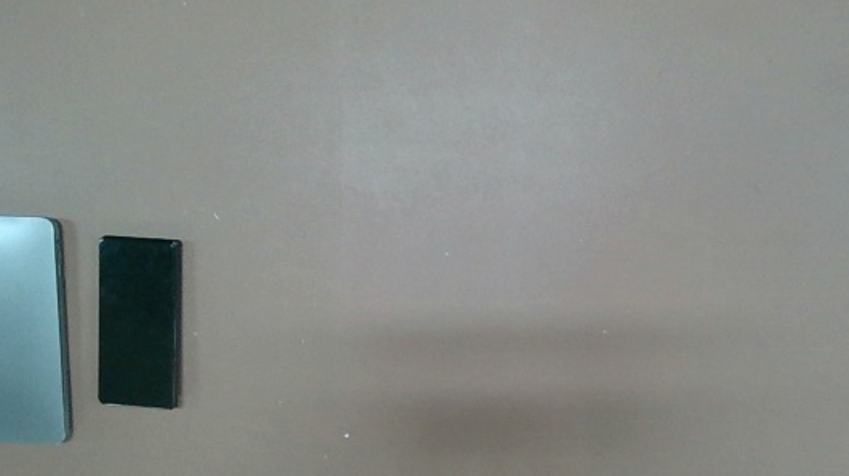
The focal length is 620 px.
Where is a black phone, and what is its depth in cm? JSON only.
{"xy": [141, 269], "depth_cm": 55.8}
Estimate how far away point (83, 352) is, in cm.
57.7
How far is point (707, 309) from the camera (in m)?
0.566
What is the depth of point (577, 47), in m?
0.539
